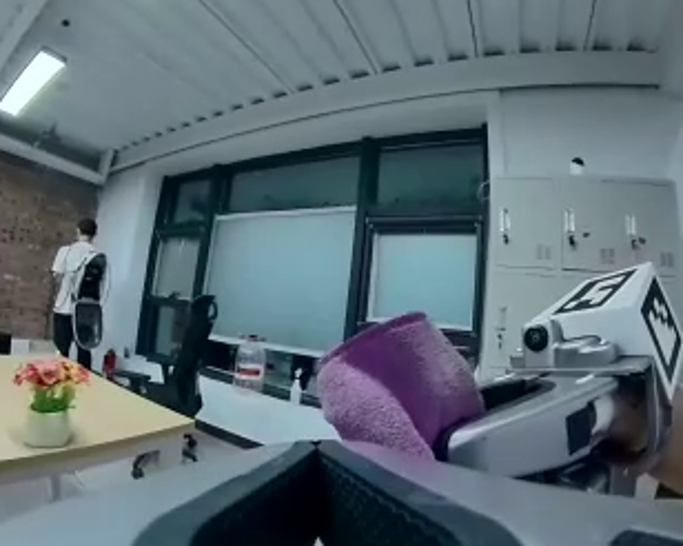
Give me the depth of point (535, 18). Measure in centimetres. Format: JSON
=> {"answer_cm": 166.2}
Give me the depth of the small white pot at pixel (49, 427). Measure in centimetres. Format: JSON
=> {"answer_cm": 55.9}
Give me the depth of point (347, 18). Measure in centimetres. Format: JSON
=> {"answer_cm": 187.3}
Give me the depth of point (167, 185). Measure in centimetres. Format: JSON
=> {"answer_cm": 388.9}
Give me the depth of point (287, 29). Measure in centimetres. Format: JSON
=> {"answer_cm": 199.5}
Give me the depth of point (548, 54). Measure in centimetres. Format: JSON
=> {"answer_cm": 190.0}
